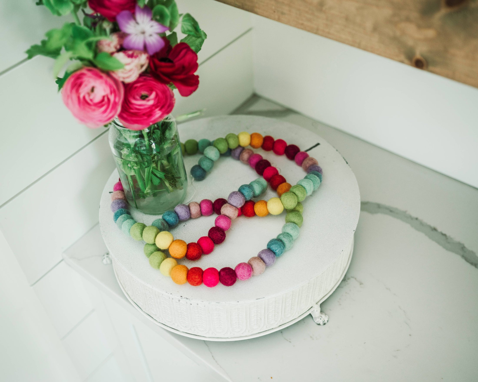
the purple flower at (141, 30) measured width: 0.050 m
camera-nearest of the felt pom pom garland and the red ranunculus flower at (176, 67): The red ranunculus flower
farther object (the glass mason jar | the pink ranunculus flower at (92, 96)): The glass mason jar
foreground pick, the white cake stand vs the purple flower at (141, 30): The purple flower
